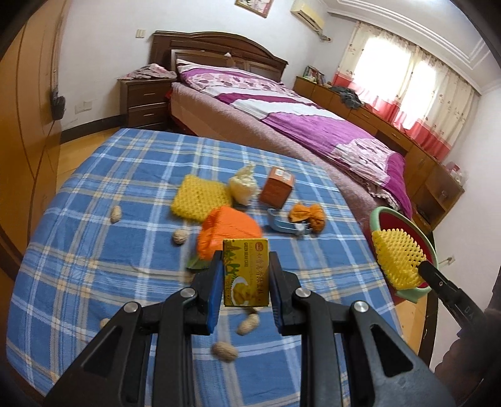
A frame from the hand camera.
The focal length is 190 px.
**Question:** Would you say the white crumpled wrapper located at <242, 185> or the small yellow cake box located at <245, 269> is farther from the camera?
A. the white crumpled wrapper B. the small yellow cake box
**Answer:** A

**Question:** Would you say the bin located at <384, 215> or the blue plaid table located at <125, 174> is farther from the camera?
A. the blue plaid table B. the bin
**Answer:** B

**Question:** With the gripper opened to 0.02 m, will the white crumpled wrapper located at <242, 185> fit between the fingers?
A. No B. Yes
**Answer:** A

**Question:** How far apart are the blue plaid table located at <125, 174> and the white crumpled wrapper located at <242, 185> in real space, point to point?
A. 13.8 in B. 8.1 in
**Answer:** B

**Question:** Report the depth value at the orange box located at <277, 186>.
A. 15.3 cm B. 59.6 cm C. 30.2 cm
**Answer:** C

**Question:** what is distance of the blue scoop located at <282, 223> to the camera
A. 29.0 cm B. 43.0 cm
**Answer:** A

